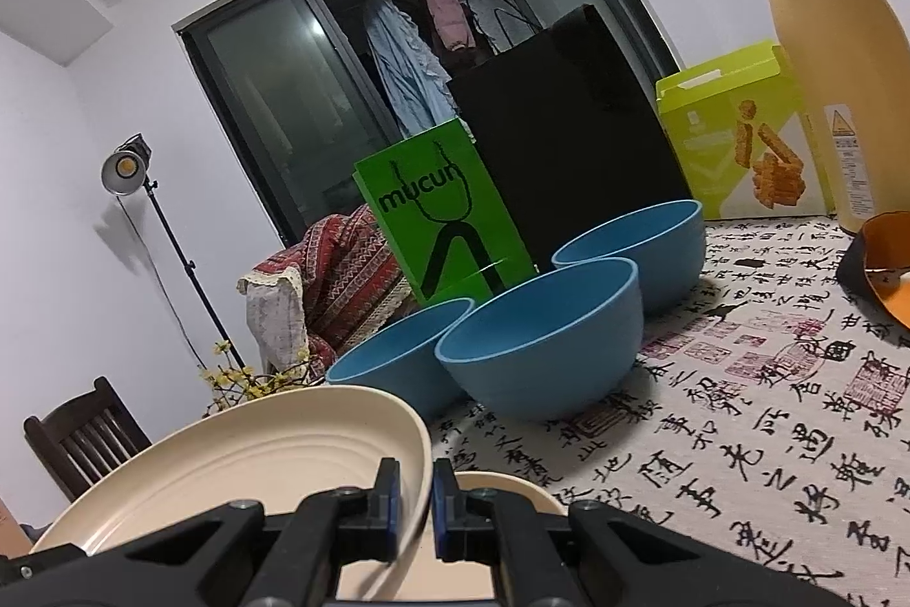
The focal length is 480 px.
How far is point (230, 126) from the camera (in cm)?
196.1
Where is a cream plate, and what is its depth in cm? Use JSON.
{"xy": [291, 445], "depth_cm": 21.1}
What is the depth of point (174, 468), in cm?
21.8
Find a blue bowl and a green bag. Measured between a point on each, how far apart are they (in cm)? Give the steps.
Blue bowl: at (546, 348), depth ~ 25.8 cm
Green bag: at (431, 194), depth ~ 66.7 cm
Gap across the image ~ 23.4 cm
Depth gap = 66.7 - 25.8 = 40.9 cm
Total distance = sqrt(gap across the image**2 + depth gap**2) = sqrt(23.4**2 + 40.9**2) = 47.1 cm
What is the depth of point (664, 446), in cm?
23.2
